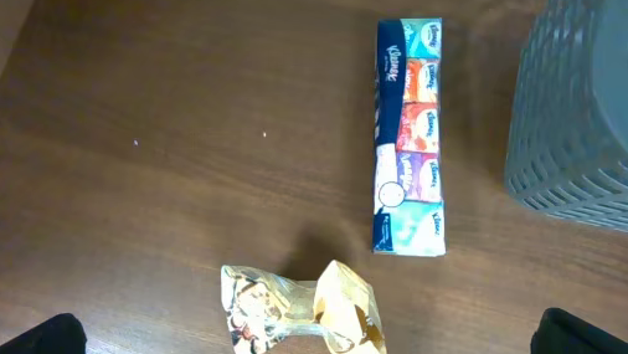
Does the gap between the lens and the crumpled snack wrapper located at (304, 323) exceed 0.18 meters? True or false?
=> True
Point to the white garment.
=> The camera can't see the white garment from here.
Which sits further from the lens, the spot at (125, 225) or the spot at (181, 5)? Tell me briefly.
=> The spot at (181, 5) is further away.
